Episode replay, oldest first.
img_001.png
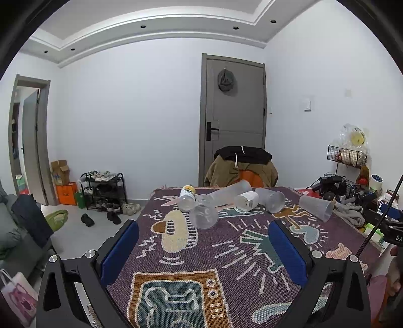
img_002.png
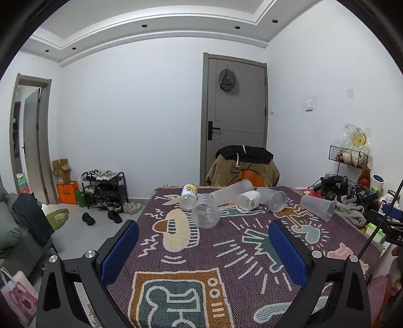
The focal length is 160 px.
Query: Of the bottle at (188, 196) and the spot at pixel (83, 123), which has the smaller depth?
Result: the bottle at (188, 196)
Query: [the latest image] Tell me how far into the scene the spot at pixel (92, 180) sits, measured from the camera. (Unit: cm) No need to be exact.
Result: 163 cm
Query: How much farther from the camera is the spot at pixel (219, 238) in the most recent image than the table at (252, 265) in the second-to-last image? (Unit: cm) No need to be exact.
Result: 10 cm
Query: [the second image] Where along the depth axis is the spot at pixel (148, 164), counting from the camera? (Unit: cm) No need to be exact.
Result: 191 cm
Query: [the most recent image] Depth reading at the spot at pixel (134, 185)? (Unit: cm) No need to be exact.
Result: 198 cm
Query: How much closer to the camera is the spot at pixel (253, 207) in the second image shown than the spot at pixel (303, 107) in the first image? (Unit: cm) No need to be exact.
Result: 56 cm
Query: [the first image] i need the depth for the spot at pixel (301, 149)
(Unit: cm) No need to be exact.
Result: 123 cm
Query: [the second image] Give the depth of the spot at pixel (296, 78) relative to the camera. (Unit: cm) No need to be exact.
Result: 112 cm
